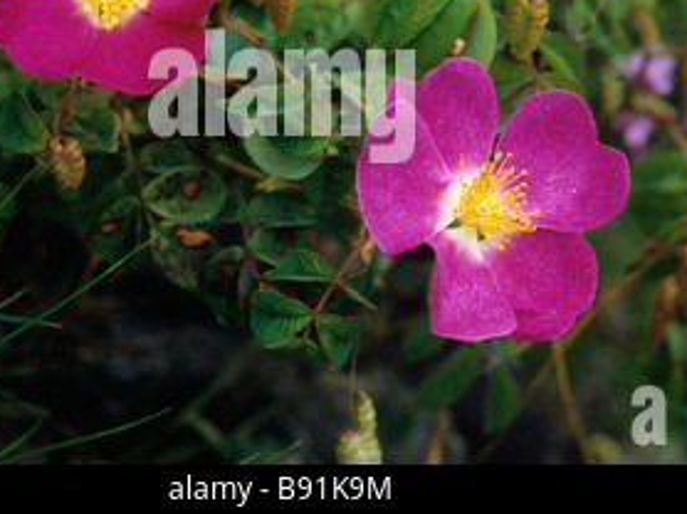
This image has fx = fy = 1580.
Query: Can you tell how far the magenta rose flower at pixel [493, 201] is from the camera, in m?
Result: That's 0.255 m.
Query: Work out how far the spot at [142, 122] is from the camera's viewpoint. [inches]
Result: The depth is 10.8 in.
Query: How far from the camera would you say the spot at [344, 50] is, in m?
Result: Maybe 0.270 m.
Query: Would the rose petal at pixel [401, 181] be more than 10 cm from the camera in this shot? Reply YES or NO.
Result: YES.
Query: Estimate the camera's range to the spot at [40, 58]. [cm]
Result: 25.0 cm from the camera.
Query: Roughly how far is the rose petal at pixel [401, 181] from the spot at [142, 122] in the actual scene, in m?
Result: My estimate is 0.050 m.
